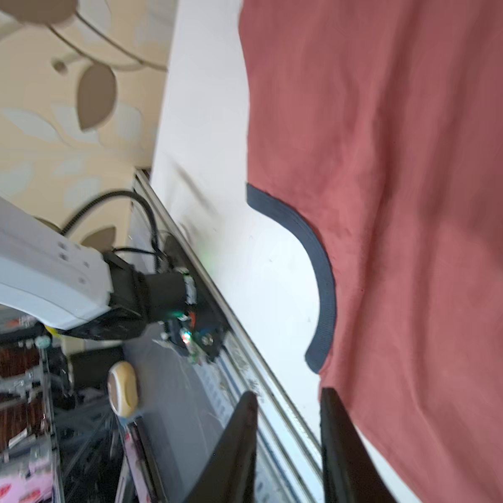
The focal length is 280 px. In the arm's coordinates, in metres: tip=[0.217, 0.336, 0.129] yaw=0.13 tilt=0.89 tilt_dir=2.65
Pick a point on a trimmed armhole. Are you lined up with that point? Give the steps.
Trimmed armhole: pixel (325, 279)
Spot straight below the gripper: (417, 328)
Gap right in the picture ≈ -0.072 m
Gap up in the picture ≈ 0.023 m
Picture right, in the arm's axes = (cos(yaw), sin(yaw)) = (cos(0.13), sin(0.13)) = (0.992, 0.130)
Picture up, in the arm's axes = (-sin(yaw), cos(yaw)) = (-0.130, 0.992)
Move = gap right × picture right + gap up × picture up = -0.072 × (0.992, 0.130) + 0.023 × (-0.130, 0.992) = (-0.074, 0.013) m
Target = tip + move = (0.217, 0.336) + (-0.074, 0.013) = (0.143, 0.349) m
Length of the move = √((-0.074)² + 0.013²) = 0.075 m
Lined up (within 0.02 m)? 0.075 ≥ 0.02, so no
